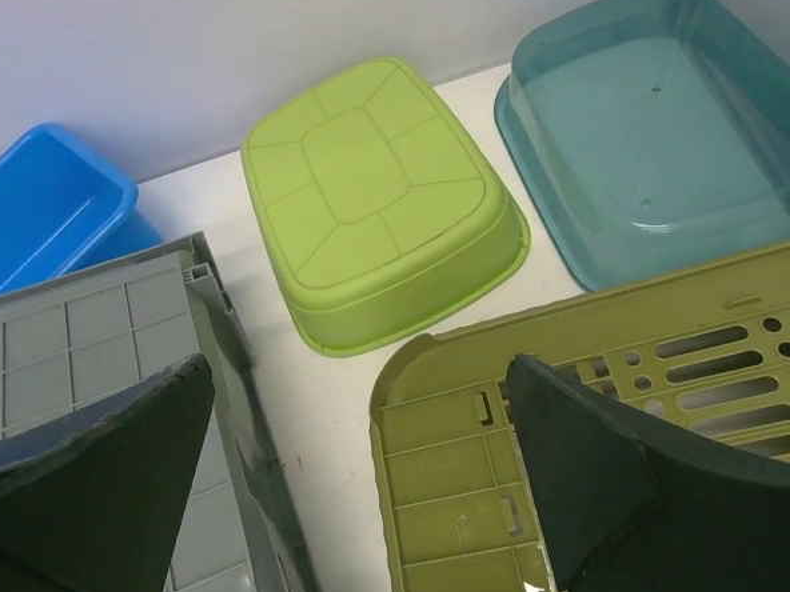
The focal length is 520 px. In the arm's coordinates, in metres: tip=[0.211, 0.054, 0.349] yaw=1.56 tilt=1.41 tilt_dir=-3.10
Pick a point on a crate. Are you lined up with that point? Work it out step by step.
Crate: at (687, 344)
Where the gripper would land, going straight down: (461, 487)
Offset right in the image ~ 0.138 m
Offset up in the image ~ 0.071 m
Image right, in the arm's axes = (cos(yaw), sin(yaw)) = (cos(1.56), sin(1.56)) = (0.011, 1.000)
Image up, in the arm's axes = (-sin(yaw), cos(yaw)) = (-1.000, 0.011)
Move = offset right * image right + offset up * image up = 0.138 * (0.011, 1.000) + 0.071 * (-1.000, 0.011) = (-0.069, 0.139) m
Goal = tip + move = (0.211, 0.054) + (-0.069, 0.139) = (0.142, 0.193) m
Distance to move = sqrt((-0.069)**2 + 0.139**2) = 0.155 m
Lined up (within 0.02 m)? 0.155 >= 0.02, so no
